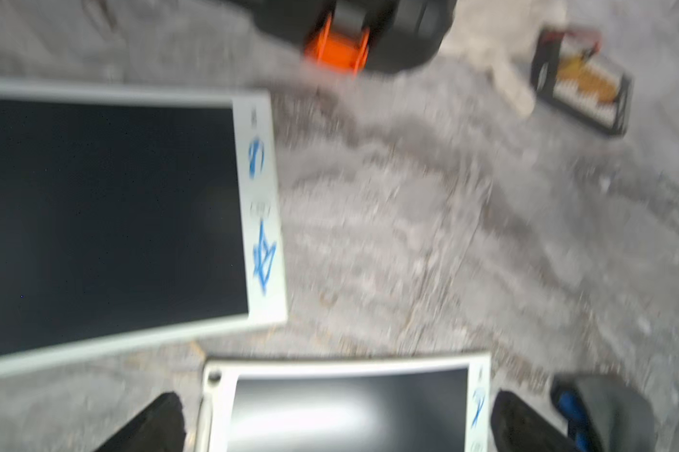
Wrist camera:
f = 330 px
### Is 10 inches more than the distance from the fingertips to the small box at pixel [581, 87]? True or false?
False.

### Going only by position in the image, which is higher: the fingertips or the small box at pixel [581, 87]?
The small box at pixel [581, 87].

